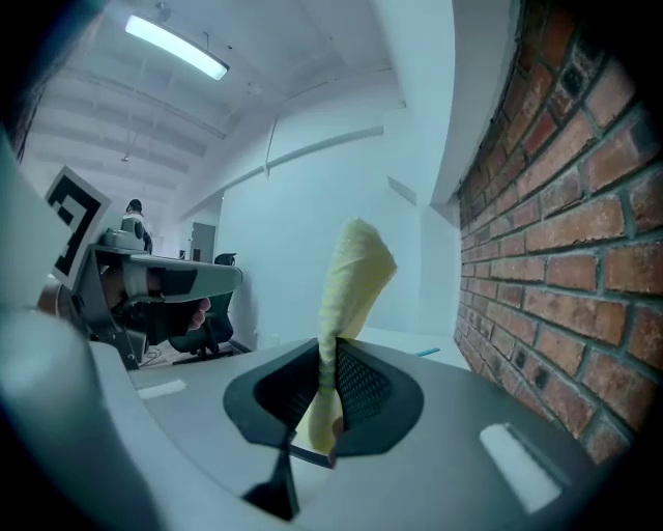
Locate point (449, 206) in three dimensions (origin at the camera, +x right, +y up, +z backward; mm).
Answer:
(617, 288, -671)

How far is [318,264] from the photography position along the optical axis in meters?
1.16

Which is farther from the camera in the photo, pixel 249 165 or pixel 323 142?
pixel 249 165

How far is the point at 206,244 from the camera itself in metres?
3.00

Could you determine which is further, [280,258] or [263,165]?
[263,165]

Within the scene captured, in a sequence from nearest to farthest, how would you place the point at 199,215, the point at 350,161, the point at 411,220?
1. the point at 411,220
2. the point at 350,161
3. the point at 199,215

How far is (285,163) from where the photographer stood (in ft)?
4.74

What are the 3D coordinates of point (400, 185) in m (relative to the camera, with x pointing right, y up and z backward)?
(0.418, 0.459, -0.827)

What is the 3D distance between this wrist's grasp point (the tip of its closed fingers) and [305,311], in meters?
1.14

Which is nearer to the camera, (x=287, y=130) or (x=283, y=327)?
(x=283, y=327)

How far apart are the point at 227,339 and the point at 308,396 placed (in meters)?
1.57

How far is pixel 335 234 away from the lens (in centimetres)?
110.9

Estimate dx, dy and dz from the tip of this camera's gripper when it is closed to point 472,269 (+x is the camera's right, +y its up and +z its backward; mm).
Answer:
(569, 26, -381)

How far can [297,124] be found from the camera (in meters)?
1.37

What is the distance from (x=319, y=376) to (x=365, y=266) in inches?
3.34

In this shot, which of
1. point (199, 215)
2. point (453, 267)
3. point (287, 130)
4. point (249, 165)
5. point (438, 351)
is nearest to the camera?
point (438, 351)

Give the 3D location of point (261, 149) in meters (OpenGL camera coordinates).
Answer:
(-0.856, 1.408, -1.615)

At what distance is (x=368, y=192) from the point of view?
1.02 meters

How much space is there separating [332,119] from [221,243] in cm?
204.5

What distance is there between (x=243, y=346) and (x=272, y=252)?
114.0 centimetres

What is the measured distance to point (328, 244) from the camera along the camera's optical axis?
1127 mm

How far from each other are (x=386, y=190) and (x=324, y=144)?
77.1 centimetres

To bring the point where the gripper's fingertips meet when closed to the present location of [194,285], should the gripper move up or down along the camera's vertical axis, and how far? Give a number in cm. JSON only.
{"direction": "up", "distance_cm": 3.6}

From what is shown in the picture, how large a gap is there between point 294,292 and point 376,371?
123.4 cm

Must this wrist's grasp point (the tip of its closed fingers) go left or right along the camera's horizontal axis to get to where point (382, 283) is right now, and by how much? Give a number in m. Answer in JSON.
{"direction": "right", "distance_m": 0.048}

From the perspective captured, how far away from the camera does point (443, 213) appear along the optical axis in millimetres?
685

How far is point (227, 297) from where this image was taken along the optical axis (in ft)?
3.97
